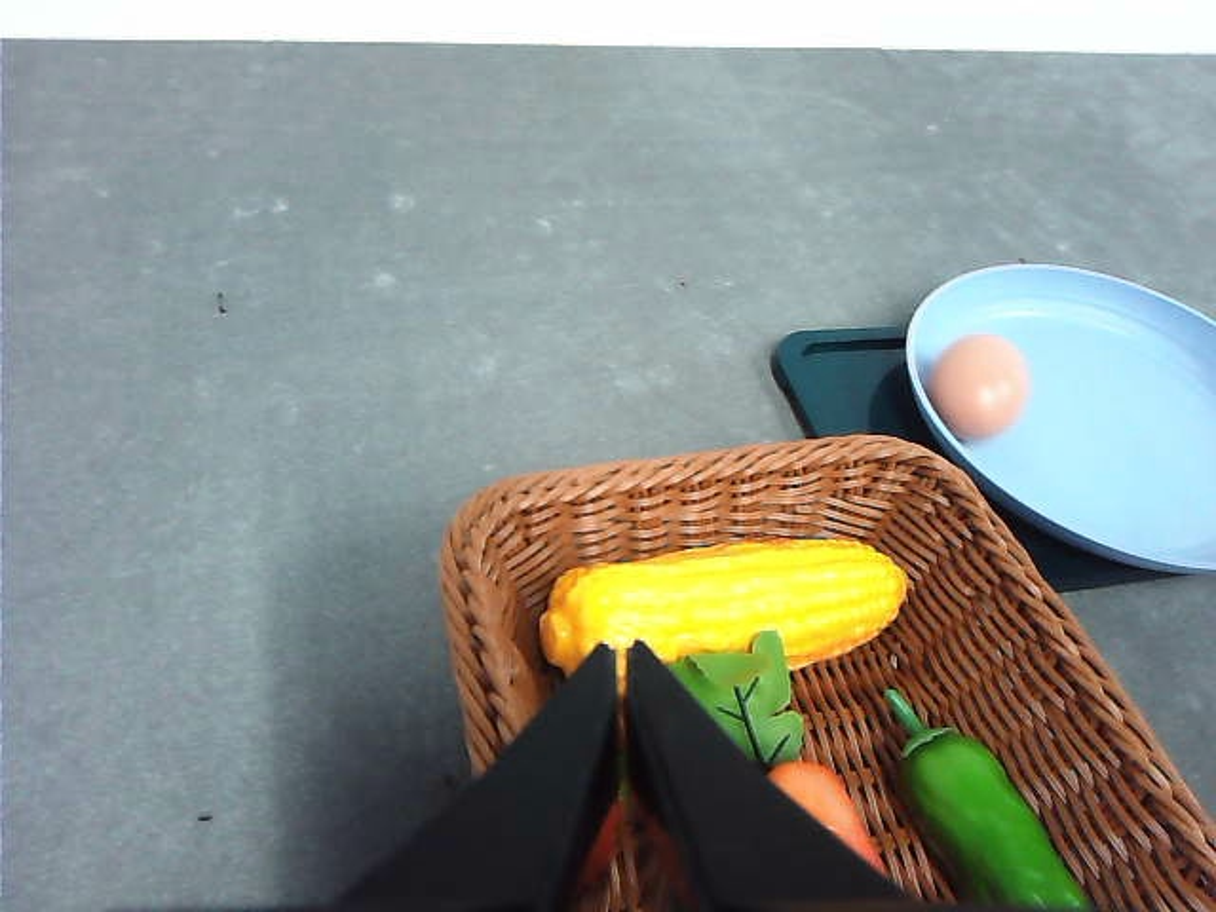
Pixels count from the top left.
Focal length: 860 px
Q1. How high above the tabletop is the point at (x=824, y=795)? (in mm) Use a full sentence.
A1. Measured up from the tabletop, the point at (x=824, y=795) is at 53 mm.

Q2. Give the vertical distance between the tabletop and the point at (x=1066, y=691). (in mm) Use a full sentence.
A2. Measured up from the tabletop, the point at (x=1066, y=691) is at 56 mm.

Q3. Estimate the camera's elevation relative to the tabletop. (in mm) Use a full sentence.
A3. The camera is 292 mm above the tabletop.

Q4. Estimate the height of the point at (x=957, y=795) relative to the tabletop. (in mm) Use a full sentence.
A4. Relative to the tabletop, the height of the point at (x=957, y=795) is 42 mm.

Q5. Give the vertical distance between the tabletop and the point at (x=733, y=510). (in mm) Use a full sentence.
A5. The point at (x=733, y=510) is 46 mm above the tabletop.

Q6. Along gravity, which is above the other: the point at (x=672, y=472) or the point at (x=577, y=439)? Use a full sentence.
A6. The one that's higher is the point at (x=672, y=472).

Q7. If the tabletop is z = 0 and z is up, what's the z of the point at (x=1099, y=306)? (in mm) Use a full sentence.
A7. The point at (x=1099, y=306) is 21 mm above the tabletop.

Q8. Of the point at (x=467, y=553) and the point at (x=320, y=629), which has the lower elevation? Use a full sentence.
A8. Of the point at (x=467, y=553) and the point at (x=320, y=629), the point at (x=320, y=629) is lower.

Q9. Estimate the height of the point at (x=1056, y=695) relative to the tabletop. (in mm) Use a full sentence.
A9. Measured up from the tabletop, the point at (x=1056, y=695) is at 52 mm.

